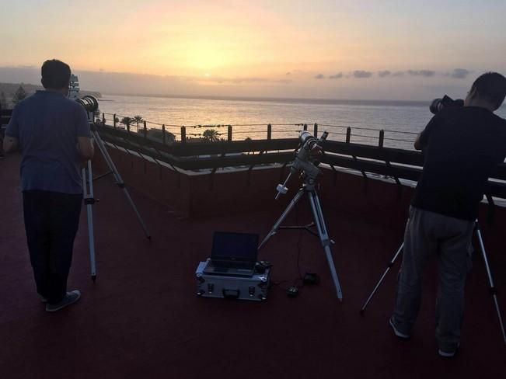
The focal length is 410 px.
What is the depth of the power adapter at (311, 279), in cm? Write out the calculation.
Edges: (302, 279), (319, 279)
Actual size ~ 16.9 cm
Apparent size = 319 - 302 = 17 px
Depth = focal length * actual size / apparent size = 410 * 16.9 / 17 = 407.6 cm
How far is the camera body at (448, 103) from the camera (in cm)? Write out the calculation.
Edges: (429, 110), (463, 99)
Actual size ~ 25.9 cm
Apparent size = sqrt((463 - 429)**2 + (110 - 99)**2) = 36 px
Depth = focal length * actual size / apparent size = 410 * 25.9 / 36 = 295.0 cm
